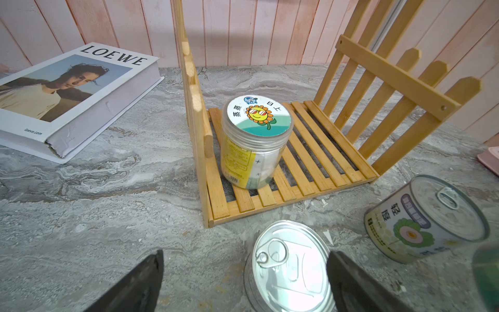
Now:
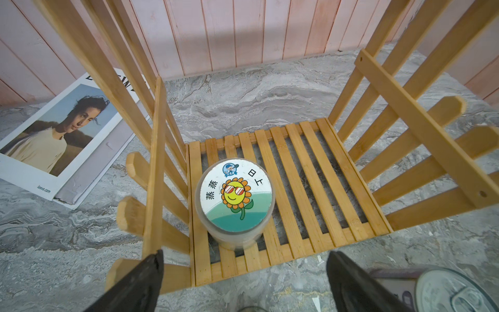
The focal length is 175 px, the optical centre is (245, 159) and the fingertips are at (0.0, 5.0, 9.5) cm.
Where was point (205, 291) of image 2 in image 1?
[221, 232]
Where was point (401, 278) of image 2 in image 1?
[397, 191]
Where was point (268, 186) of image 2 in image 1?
[286, 111]
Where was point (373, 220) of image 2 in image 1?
[362, 168]
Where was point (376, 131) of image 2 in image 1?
[357, 95]
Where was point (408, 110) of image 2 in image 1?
[382, 68]
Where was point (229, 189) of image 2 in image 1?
[253, 111]
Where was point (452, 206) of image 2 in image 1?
[423, 129]
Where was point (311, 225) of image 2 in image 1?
[314, 171]
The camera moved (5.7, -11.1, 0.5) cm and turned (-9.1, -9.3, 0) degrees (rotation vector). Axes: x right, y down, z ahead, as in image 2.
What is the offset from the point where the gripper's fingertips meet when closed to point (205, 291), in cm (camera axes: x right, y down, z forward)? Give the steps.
Match in image 1: (221, 232)
Lens distortion: small
With the camera's turn undone = (221, 232) rotated by (9.1, 9.3, 0) degrees = (250, 201)
Disparity in y = 201 - 291 = -90 px
Pixels from centre = 201 - 159 = 42 px
Depth = (focal length * move down - pixels from centre * move ahead) / disparity = (175 * (-11.1) - 42 * 0.5) / (-90) = (-1942.5 - 21) / (-90) = -1963.5 / (-90) = 21.8 cm
Right of the camera ≈ -4.9 cm
Down from the camera ≈ 15.4 cm
Offset = (right, down, depth) - fingertips = (-4.9, 15.4, 21.8) - (0.0, 5.0, 9.5) = (-4.9, 10.4, 12.3) cm
Is that point where the fingertips would close? no
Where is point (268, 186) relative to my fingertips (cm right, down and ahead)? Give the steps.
Match in image 1: (286, 111)
Lens distortion: small
With the camera's turn undone = (286, 111) rotated by (9.1, 9.3, 0) degrees = (321, 76)
Disparity in y = 76 - 186 = -110 px
Pixels from centre = 76 - 159 = -83 px
Depth = (focal length * move down - pixels from centre * move ahead) / disparity = (175 * (-11.1) - (-83) * 0.5) / (-110) = (-1942.5 - (-41.5)) / (-110) = -1901 / (-110) = 17.3 cm
Right of the camera ≈ 2.3 cm
Down from the camera ≈ 2.5 cm
Offset = (right, down, depth) - fingertips = (2.3, 2.5, 17.3) - (0.0, 5.0, 9.5) = (2.3, -2.5, 7.8) cm
Is that point where the fingertips would close? no
